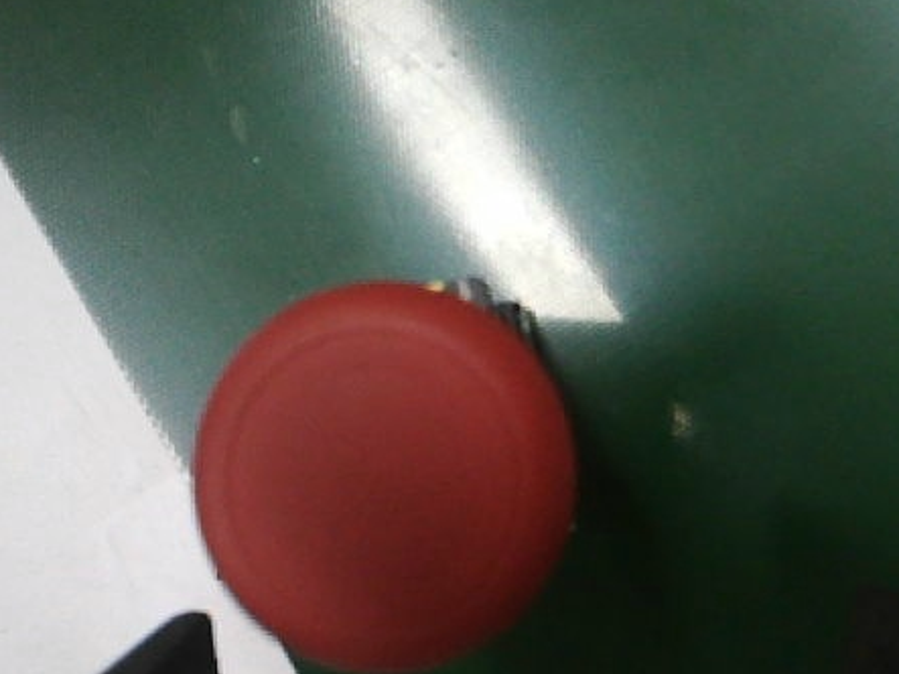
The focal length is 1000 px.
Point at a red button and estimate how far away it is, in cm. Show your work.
Position in the image: (384, 465)
Edge pixels: (384, 285), (384, 672)
Span in pixels = 672 - 285 = 387 px
Physical span ≈ 3.7 cm
Distance = focal length * physical span / span in pixels = 1000 * 3.7 / 387 = 9.6 cm
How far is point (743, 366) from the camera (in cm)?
16.9
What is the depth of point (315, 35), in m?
0.173
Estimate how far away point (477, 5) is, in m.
0.171
